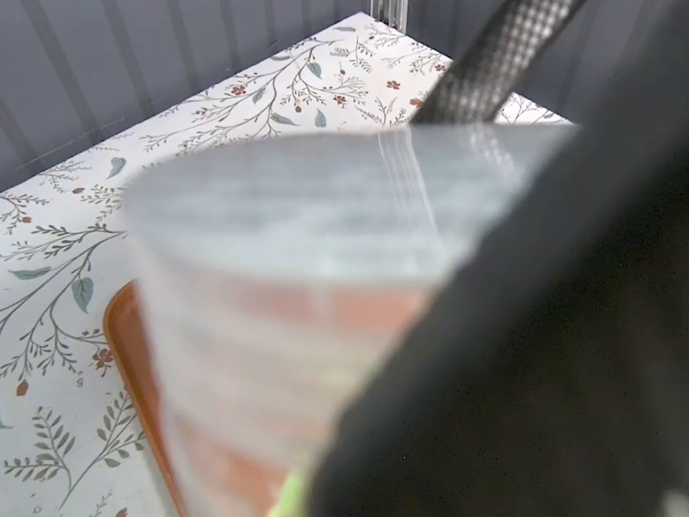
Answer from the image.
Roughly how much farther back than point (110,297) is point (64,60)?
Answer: Around 6.6 cm, I think.
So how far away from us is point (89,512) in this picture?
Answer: Looks like 30.7 cm.
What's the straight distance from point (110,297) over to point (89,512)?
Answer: Straight line: 14.9 cm.
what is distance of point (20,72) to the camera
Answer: Roughly 44.8 cm.
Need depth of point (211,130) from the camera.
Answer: 52.1 cm.
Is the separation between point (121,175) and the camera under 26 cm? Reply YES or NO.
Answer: NO
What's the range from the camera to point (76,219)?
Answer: Estimated at 45.0 cm.
